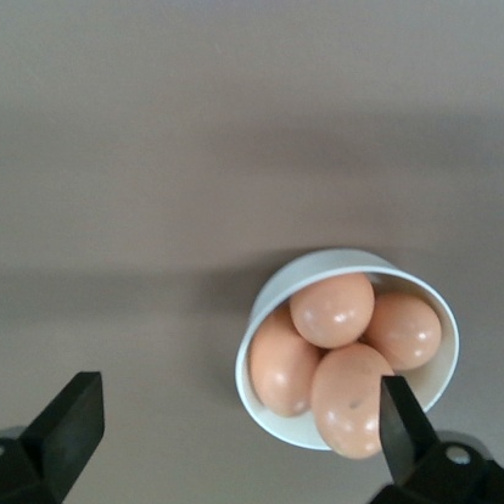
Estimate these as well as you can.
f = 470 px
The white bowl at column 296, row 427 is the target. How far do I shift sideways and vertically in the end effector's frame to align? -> The alignment correction needed for the white bowl at column 296, row 427 in the tool frame is 0.9 inches right and 2.6 inches down.
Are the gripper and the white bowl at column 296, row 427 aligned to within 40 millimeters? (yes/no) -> no
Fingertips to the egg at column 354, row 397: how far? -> Right now, the egg at column 354, row 397 is 2.6 inches from the gripper tips.
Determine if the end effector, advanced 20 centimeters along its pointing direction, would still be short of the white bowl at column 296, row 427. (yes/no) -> no
